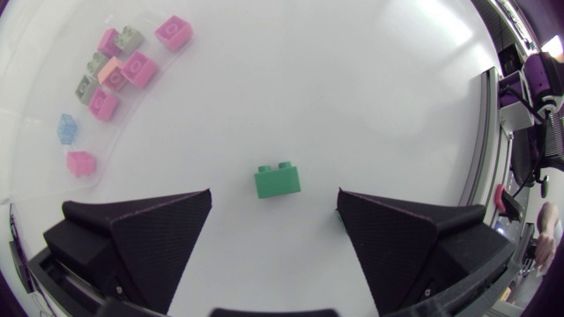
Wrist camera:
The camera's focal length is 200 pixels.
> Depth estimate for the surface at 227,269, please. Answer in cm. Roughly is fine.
16 cm
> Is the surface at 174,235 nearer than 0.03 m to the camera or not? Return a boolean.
false
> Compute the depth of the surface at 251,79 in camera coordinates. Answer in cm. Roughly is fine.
19 cm
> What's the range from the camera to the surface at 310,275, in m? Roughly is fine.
0.16 m
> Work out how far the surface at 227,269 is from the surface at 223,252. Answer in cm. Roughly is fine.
2 cm
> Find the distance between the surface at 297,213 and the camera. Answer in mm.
169 mm
